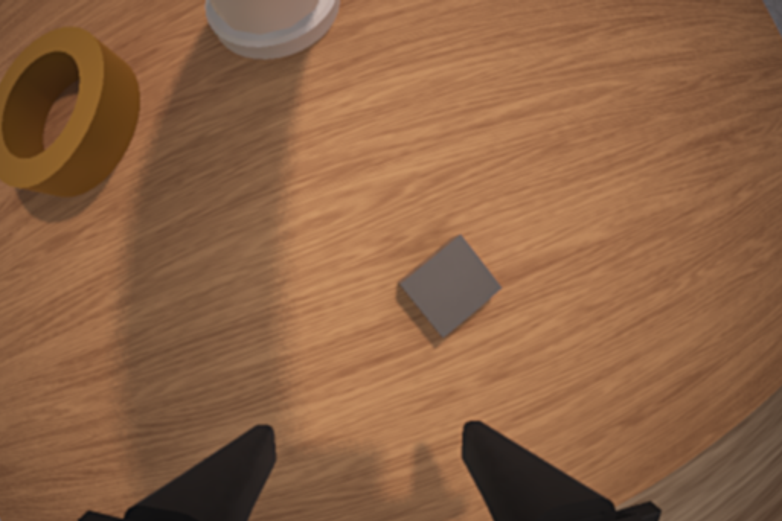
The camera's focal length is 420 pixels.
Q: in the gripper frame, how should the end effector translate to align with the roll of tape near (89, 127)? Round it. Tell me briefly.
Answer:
16 cm left and 14 cm up.
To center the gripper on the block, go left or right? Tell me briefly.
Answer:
Should be right.
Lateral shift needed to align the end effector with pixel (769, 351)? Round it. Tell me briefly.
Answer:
36 cm right, approximately.
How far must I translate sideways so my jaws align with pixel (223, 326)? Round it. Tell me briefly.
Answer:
Something like 9 cm left.
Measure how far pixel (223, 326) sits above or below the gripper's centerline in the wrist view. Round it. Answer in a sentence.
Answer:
You need 2 cm up.
